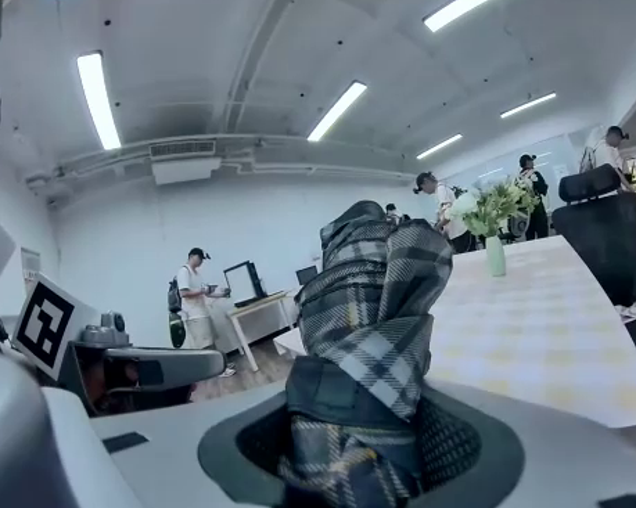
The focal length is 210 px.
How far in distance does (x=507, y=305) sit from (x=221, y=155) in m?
3.969

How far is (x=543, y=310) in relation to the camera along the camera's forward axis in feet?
0.810

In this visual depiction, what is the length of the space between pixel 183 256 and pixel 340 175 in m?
3.748

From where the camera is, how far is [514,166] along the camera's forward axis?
387.0 cm

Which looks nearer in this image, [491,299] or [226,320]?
[491,299]

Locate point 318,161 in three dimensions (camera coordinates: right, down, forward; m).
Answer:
(-0.043, -2.134, 4.695)

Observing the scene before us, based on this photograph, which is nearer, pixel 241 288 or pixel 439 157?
pixel 241 288

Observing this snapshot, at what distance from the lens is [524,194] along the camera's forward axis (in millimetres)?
442

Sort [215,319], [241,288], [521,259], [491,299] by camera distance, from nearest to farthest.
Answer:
[491,299], [521,259], [241,288], [215,319]

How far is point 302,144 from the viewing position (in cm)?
444.4

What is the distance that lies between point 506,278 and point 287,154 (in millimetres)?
4614

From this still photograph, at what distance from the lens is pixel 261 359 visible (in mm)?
2763

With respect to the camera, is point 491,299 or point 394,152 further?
point 394,152

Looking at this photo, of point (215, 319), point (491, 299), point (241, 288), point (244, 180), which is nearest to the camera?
point (491, 299)

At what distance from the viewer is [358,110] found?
161.17 inches

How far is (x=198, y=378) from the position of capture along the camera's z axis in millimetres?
156

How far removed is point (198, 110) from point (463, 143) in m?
6.508

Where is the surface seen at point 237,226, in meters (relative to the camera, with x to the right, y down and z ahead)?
(-1.478, -0.514, 3.843)

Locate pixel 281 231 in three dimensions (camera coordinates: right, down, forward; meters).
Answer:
(-0.721, -0.442, 4.230)

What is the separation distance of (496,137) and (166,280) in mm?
8112

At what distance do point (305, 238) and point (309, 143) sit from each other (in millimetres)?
2173

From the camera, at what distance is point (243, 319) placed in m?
3.503

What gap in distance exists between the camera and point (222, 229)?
3.713m
